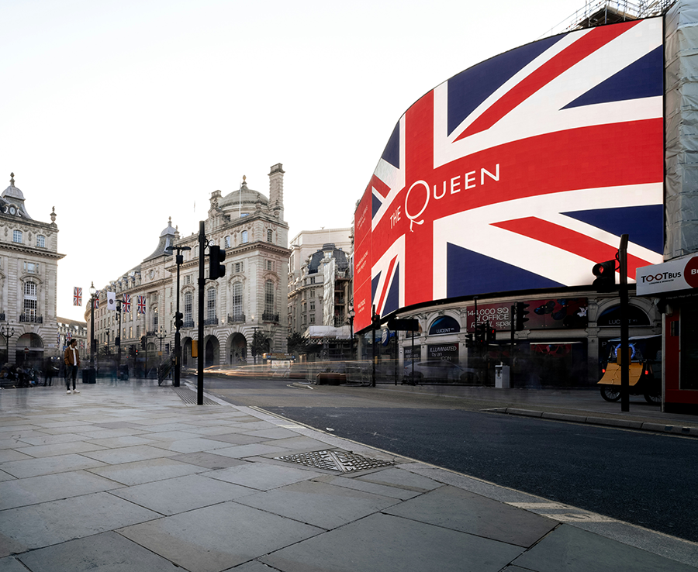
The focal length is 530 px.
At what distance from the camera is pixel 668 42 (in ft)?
60.1

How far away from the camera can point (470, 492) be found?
15.0 ft

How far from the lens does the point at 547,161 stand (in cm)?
3278

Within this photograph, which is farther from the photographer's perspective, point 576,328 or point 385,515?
point 576,328

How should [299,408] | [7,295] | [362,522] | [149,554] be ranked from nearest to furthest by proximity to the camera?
1. [149,554]
2. [362,522]
3. [299,408]
4. [7,295]

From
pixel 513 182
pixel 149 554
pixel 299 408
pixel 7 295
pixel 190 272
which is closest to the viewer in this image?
pixel 149 554

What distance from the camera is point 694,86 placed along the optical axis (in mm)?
15859

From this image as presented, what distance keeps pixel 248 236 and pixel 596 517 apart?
68.3m

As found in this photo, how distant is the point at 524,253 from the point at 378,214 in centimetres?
1908

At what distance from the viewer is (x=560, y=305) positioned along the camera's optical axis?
34281 millimetres

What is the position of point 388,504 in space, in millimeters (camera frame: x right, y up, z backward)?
(304, -1693, -4133)

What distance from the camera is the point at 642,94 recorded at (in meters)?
30.6

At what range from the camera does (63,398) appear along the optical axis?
15258 millimetres

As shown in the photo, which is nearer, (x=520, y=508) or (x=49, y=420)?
(x=520, y=508)

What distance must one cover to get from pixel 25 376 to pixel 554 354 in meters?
29.5

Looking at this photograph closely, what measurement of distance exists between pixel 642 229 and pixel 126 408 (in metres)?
28.6

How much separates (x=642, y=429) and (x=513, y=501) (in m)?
7.00

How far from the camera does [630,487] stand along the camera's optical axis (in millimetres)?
5012

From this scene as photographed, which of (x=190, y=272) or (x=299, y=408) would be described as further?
(x=190, y=272)

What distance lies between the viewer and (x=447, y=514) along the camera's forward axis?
12.8ft

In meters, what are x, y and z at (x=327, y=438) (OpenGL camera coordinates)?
(-0.31, -2.19, -7.66)

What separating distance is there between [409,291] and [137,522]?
37.5 metres

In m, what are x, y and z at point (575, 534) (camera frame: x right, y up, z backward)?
(1.49, -1.63, -3.50)
